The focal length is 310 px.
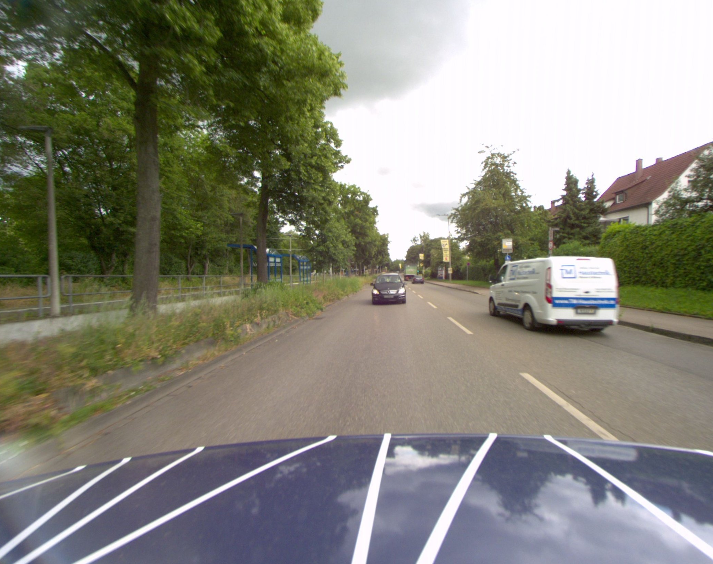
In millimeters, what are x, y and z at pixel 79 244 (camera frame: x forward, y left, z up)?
(22691, 18100, 2488)

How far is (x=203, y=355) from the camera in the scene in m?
6.17

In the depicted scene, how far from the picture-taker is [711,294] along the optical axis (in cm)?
966

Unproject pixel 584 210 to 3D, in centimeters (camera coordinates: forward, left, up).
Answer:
(2357, -1874, 587)

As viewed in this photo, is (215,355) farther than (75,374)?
Yes

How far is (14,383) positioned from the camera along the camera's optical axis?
3.67 metres

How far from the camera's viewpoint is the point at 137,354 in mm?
5041

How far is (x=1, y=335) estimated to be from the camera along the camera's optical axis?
6.37 metres

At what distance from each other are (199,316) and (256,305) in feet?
9.08

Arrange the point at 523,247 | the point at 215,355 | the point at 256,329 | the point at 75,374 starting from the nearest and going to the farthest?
the point at 75,374 < the point at 215,355 < the point at 256,329 < the point at 523,247

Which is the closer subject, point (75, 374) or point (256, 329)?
point (75, 374)

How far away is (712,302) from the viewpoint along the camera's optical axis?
8929mm

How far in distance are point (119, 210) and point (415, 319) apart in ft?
71.3

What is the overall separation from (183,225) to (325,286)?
52.3 feet

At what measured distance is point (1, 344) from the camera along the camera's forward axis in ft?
20.9

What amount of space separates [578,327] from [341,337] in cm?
560

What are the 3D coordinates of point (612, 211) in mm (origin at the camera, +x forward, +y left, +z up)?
(28370, -25460, 6962)

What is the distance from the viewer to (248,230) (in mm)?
43779

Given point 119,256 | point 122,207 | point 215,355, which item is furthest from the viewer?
point 119,256

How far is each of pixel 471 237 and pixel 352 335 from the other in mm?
23621

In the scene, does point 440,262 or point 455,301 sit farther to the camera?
point 440,262

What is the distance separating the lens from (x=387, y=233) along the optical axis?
61.9 meters

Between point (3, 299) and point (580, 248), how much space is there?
3385cm
